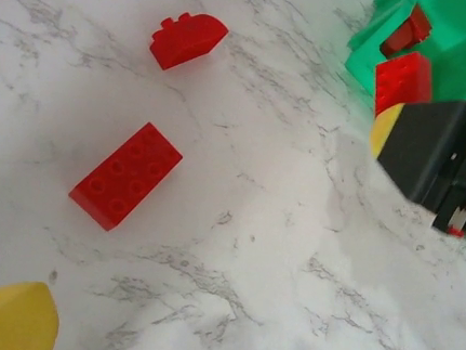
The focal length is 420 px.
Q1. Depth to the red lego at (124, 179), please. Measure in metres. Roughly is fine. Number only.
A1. 0.25

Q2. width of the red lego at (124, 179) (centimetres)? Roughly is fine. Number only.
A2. 3

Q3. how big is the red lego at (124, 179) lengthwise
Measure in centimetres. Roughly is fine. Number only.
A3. 6

